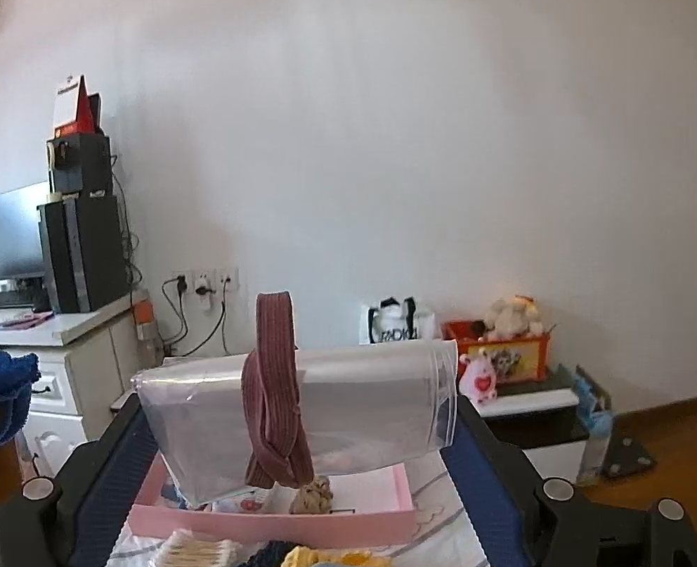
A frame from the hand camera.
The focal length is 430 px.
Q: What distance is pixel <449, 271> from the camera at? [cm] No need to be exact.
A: 156 cm
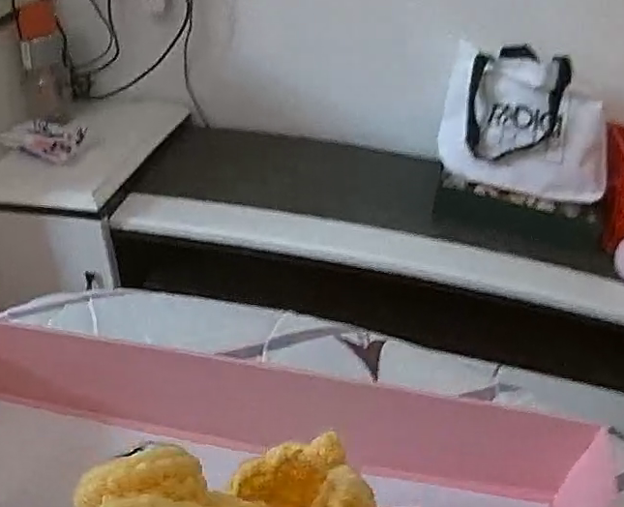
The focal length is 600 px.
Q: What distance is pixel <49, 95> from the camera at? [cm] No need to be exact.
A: 112 cm
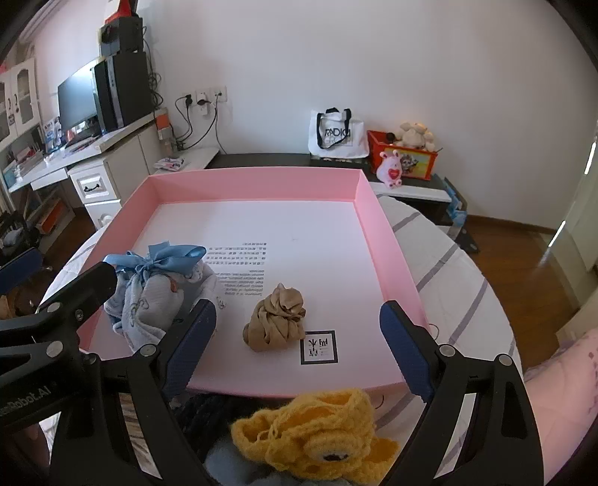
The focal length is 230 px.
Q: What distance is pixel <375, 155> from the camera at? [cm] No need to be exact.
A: 101 cm
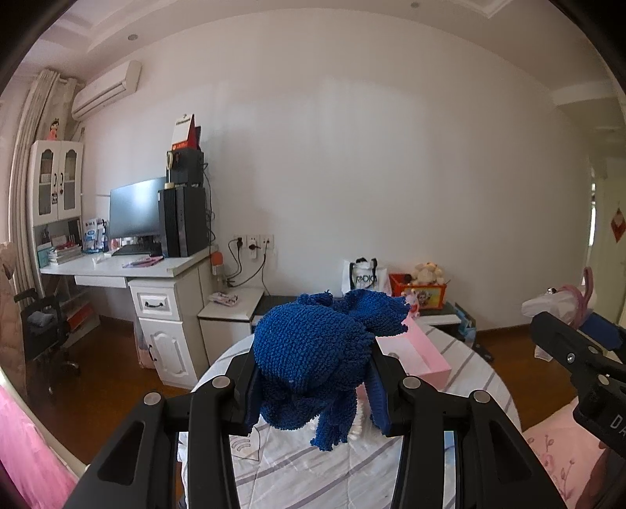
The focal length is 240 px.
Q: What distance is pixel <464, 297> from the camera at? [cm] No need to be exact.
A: 184 cm
